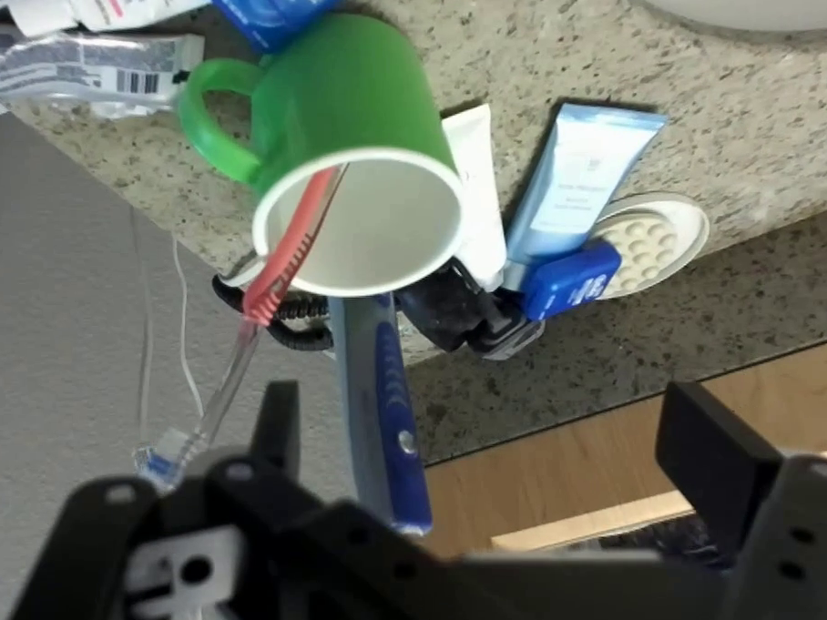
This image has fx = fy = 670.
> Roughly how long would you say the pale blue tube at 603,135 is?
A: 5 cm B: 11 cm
B: 11 cm
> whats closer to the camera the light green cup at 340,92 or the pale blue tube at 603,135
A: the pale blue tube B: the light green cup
B: the light green cup
